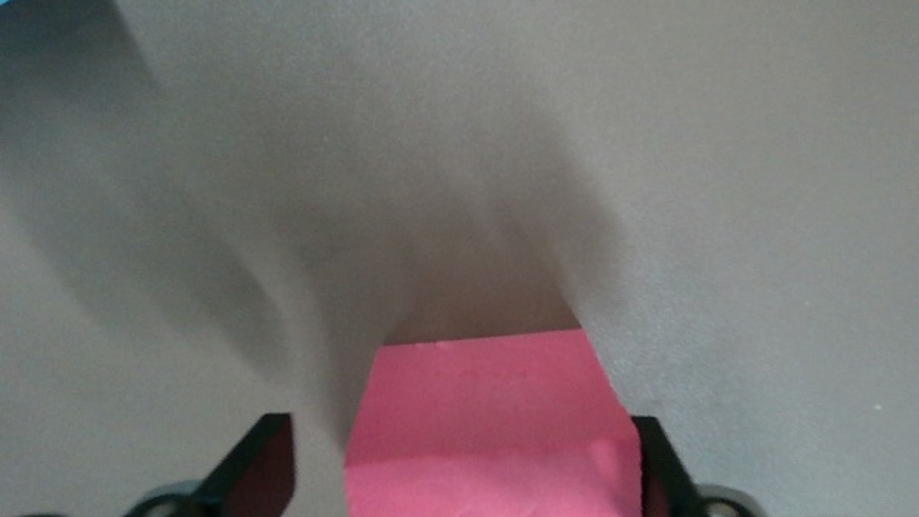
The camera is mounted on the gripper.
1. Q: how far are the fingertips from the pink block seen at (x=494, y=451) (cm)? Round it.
5 centimeters
